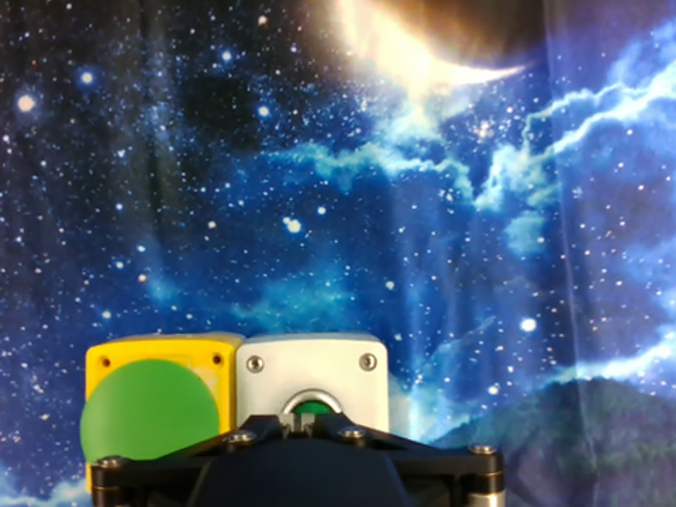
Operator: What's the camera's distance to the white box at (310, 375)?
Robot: 28.9 cm
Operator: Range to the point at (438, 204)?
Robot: 36.8 cm
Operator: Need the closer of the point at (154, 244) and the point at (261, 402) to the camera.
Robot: the point at (261, 402)
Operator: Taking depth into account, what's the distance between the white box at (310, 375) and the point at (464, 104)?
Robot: 18.3 cm
